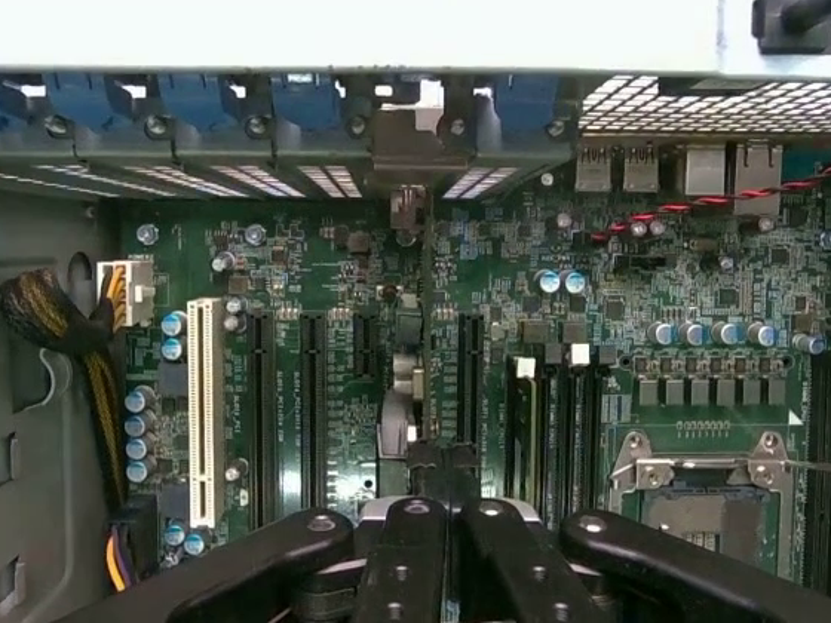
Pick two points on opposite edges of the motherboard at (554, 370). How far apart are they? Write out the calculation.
Physical span ≈ 27.3 cm
Opposite edges: (128, 362), (810, 376)
Span in pixels = √((810 - 128)² + (376 - 362)²) = 682 px
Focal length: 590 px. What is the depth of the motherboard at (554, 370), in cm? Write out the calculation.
Distance from the camera = focal length × physical span / span in pixels = 590 × 27.3 / 682 = 23.6 cm
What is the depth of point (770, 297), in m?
0.233
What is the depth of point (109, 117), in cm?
11.0
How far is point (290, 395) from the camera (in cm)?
22.9
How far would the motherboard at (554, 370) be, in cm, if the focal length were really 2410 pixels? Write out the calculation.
Distance from the camera = focal length × physical span / span in pixels = 2410 × 27.3 / 682 = 96.5 cm
